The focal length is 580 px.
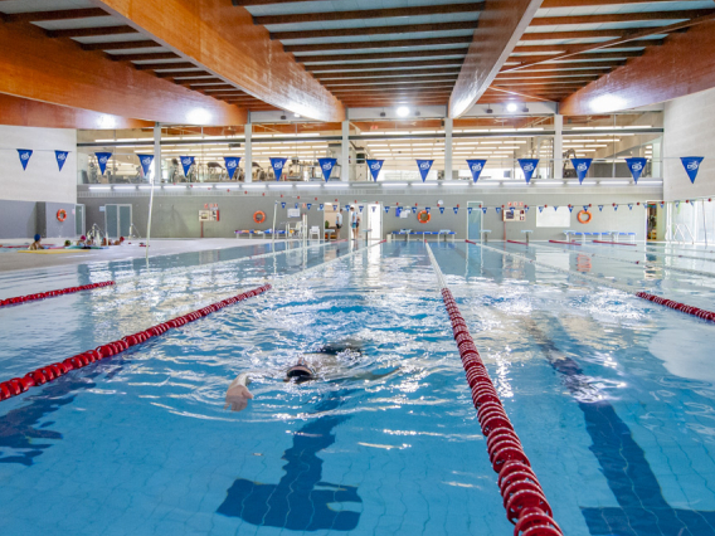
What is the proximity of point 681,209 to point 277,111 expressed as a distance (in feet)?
47.1

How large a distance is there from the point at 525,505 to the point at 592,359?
2.24m

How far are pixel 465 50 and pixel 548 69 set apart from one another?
6.82ft

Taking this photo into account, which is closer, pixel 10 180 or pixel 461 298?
pixel 461 298

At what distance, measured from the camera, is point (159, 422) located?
2.76 metres

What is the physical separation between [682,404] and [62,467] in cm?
289

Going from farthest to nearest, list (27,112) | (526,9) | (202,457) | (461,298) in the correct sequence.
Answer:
(27,112), (461,298), (526,9), (202,457)

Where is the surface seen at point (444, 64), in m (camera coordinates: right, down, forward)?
(1.59, -3.71, 10.44)

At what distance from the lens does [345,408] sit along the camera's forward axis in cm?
295

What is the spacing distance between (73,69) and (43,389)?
6.19 m

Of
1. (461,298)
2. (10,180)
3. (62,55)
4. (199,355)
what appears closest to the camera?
(199,355)

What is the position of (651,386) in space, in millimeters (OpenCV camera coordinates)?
(1633, 654, 3316)

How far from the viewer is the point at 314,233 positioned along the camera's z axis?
22.3 m

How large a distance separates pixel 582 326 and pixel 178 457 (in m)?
3.69

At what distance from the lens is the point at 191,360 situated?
387cm

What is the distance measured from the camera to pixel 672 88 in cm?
839

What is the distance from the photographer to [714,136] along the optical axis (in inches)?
675

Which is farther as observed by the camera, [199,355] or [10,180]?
[10,180]

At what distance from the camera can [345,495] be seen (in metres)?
2.10

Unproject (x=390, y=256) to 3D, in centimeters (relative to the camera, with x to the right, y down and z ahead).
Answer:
(74, -29, 1301)

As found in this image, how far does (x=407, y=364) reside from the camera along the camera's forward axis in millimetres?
3748

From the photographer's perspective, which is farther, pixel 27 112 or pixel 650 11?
pixel 27 112

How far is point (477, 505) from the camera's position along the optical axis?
2029 mm
